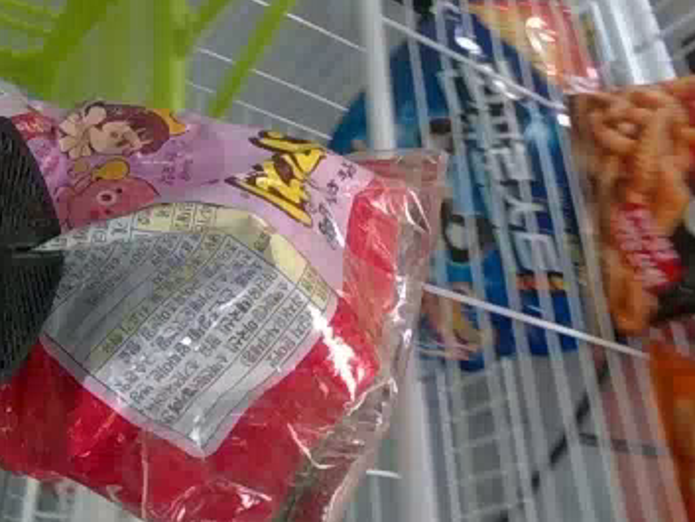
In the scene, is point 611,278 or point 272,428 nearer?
point 272,428

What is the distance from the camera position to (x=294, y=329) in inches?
6.48

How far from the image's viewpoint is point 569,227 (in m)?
0.51

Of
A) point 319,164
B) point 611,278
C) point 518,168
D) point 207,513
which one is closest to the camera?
point 207,513

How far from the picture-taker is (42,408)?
17.0 cm

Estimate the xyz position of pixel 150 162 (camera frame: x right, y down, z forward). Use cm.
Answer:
(-5.2, -2.6, 20.3)

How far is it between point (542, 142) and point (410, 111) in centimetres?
9.7

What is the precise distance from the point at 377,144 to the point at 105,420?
239 millimetres

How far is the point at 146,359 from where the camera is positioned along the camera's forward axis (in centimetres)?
16.3

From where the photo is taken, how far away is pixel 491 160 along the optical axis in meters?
0.52

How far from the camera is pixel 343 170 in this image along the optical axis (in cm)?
20.2

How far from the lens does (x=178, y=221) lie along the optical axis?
0.17 m

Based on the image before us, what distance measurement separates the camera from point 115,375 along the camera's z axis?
16.3cm

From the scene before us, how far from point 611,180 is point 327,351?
31.3 cm

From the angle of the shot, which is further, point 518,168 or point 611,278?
point 518,168

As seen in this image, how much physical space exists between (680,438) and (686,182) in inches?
5.13

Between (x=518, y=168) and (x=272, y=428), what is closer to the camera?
(x=272, y=428)

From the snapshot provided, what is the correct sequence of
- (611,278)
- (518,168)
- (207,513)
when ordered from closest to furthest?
(207,513) < (611,278) < (518,168)

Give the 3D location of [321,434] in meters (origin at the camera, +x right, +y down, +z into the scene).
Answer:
(-0.006, 0.037, 0.166)

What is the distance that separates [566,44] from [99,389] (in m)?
0.50

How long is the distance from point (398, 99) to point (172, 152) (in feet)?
1.27

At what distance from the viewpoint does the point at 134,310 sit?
0.548ft

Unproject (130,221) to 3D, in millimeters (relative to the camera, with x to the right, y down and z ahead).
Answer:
(-49, -9, 174)
